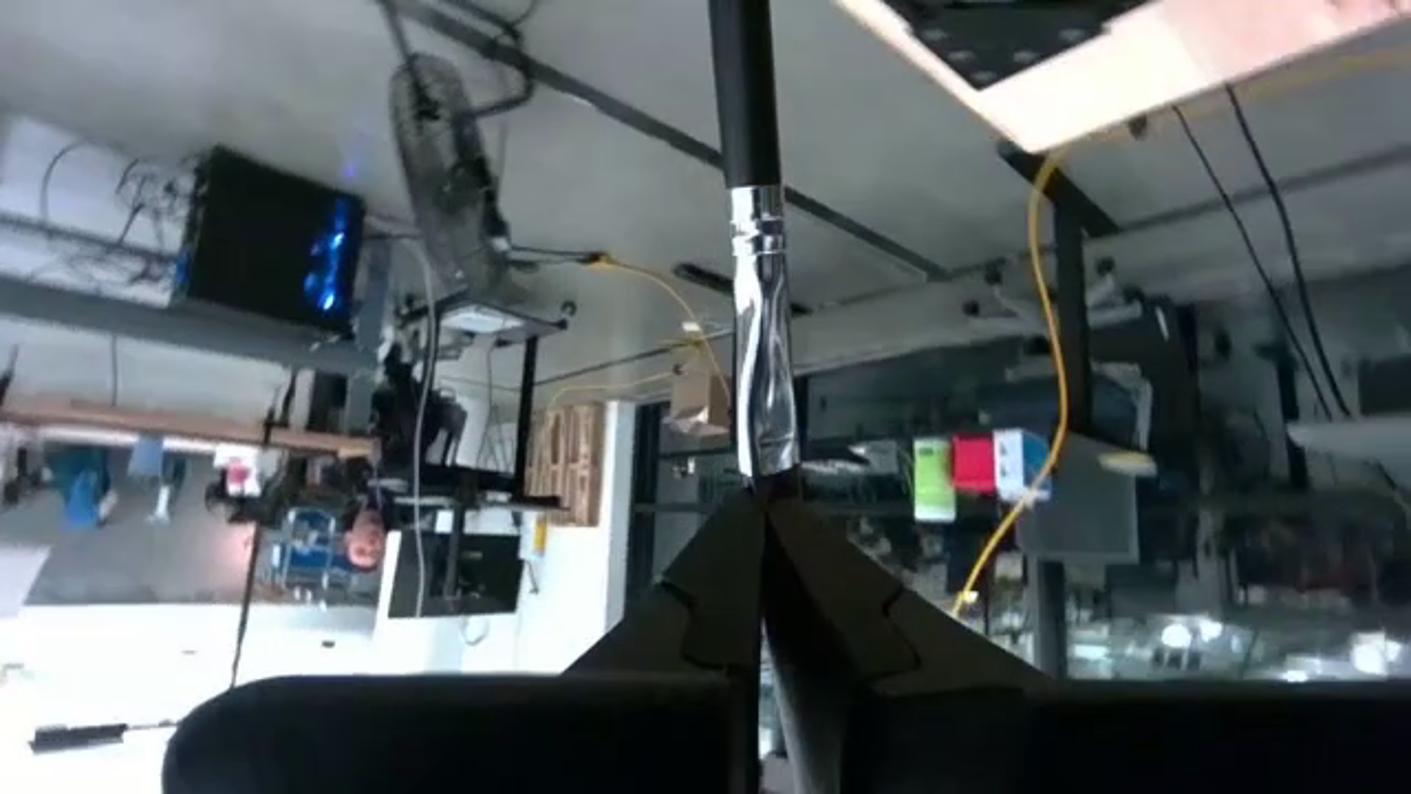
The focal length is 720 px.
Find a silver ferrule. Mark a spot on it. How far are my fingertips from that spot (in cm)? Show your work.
Where the fingertips would meet: pixel (776, 528), depth ≈ 11.0 cm
Silver ferrule: pixel (766, 411), depth ≈ 10.3 cm
Forward = object depth - fingertip depth = 10.3 - 11.0 = -0.7 cm
Right of the fingertips ≈ -0.2 cm
Down from the fingertips ≈ -1.8 cm
Straight-line distance = √(forward² + right² + down²) = √((-0.7)² + (-0.2)² + (-1.8)²) = 1.9 cm
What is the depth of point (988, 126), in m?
1.790
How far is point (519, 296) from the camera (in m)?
3.069
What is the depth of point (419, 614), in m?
2.791
